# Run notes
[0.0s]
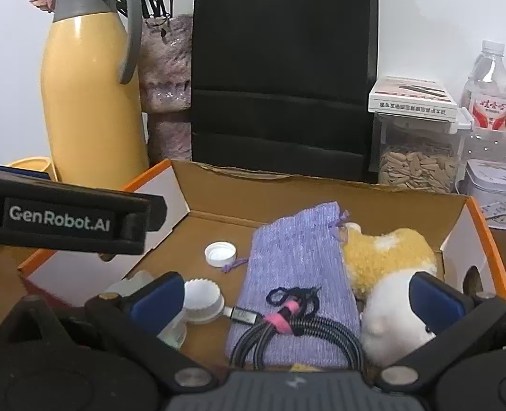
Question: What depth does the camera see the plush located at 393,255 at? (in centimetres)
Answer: Looks like 25.0 cm.

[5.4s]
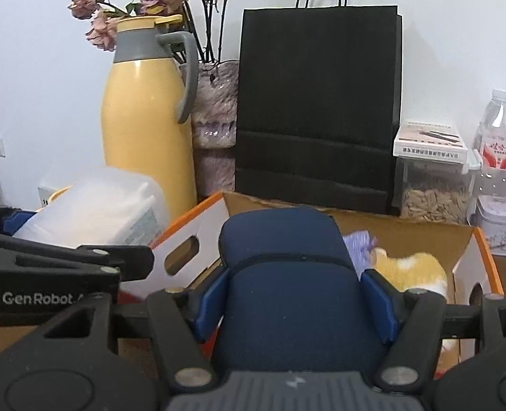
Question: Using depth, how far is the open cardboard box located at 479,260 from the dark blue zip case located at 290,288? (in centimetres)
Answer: Just about 28.9 cm.

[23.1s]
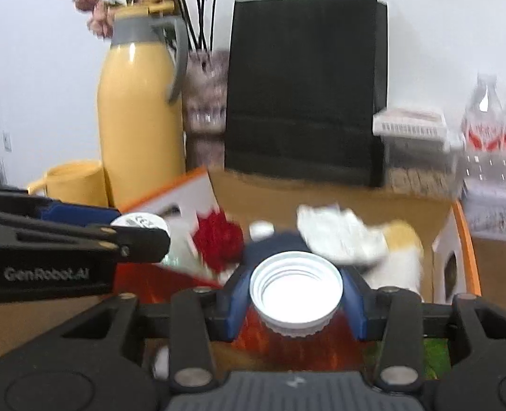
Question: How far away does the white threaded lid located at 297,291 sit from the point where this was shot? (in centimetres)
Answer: Depth: 12.2 cm.

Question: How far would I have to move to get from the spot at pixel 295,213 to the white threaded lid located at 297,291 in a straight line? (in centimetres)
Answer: Close to 32.6 cm.

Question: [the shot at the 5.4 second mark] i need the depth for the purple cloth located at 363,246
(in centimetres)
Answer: About 34.2 cm from the camera.

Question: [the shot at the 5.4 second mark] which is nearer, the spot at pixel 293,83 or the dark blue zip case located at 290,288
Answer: It's the dark blue zip case located at 290,288.

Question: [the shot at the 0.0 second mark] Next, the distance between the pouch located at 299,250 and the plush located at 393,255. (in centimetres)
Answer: Best guess: 7.9 cm.

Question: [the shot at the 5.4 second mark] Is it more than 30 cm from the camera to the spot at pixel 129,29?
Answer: Yes.

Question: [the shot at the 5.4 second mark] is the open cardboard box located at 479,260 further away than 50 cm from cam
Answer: No.

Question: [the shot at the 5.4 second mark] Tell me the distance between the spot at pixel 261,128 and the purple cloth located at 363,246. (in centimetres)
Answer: It's about 28.3 cm.

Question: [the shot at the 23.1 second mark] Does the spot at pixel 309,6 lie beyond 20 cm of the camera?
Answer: Yes.

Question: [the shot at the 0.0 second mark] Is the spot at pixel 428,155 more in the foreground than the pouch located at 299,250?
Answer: No.

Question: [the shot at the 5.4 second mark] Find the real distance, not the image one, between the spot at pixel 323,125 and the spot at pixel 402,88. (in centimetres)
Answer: Around 15.9 cm.

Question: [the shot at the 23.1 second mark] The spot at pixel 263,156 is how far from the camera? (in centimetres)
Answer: 57.5 cm.

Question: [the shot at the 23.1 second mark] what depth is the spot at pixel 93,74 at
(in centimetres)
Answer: Somewhere near 87.6 cm.

